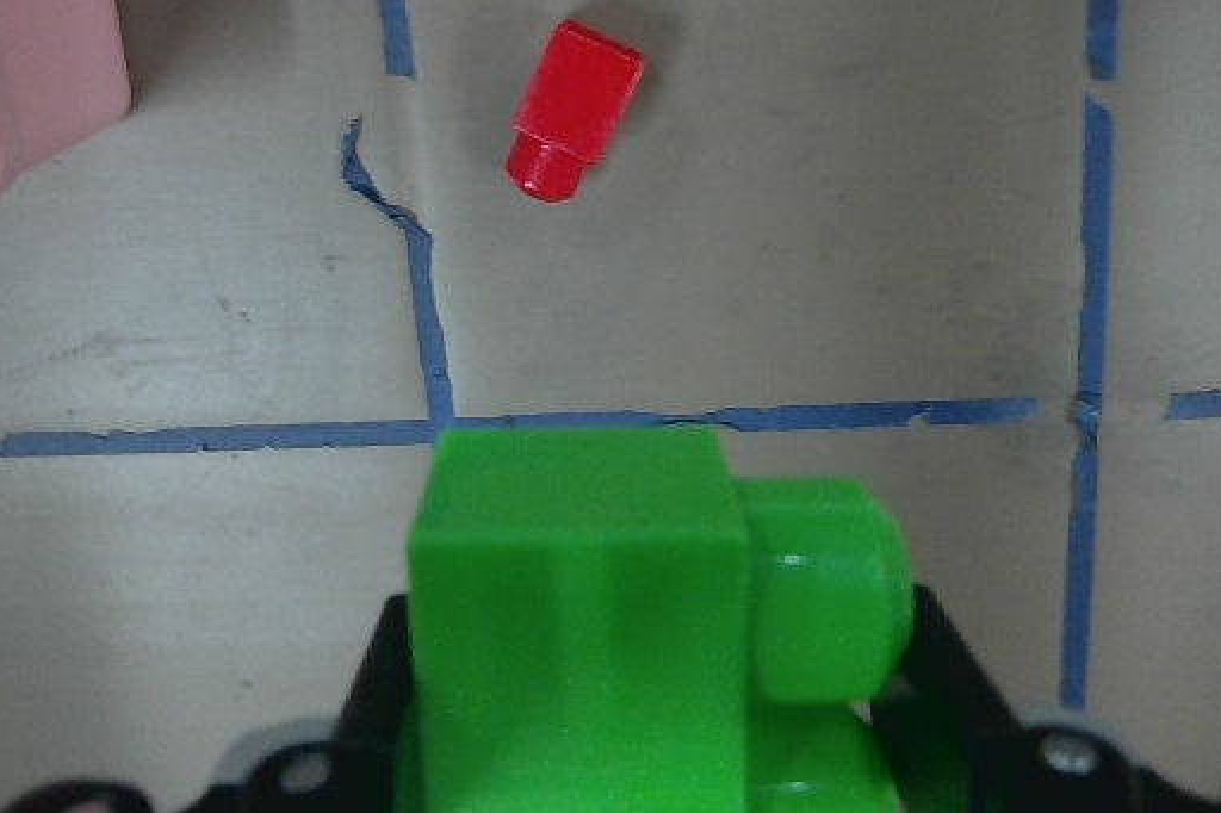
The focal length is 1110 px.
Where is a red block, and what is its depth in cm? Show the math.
Pixel: (585, 79)
Endpoints: (531, 196), (605, 36)
Span in the image = √((605 - 531)² + (196 - 36)²) = 176 px
True span ≈ 5.8 cm
Depth = focal length · true span / span in the image = 1110 · 5.8 / 176 = 36.6 cm
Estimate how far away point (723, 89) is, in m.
0.38
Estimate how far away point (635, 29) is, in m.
0.38
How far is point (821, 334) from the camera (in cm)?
40.3
